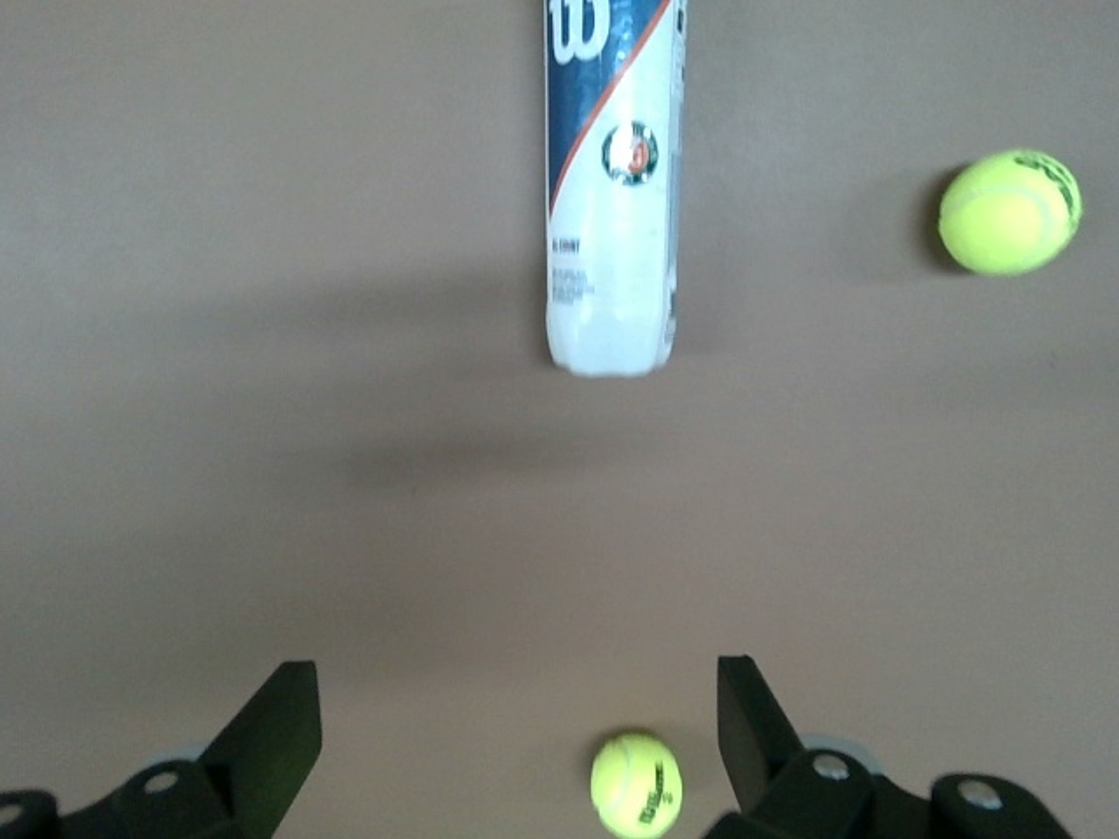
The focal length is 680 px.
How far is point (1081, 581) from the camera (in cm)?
48.5
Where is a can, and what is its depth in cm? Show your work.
Pixel: (612, 184)
Endpoints: (548, 188), (679, 188)
Size in the image = 679 − 548 = 131 px
Real size ≈ 6.9 cm
Depth = focal length × real size / size in the image = 680 × 6.9 / 131 = 35.8 cm
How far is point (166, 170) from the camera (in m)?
0.408
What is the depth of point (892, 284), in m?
0.424
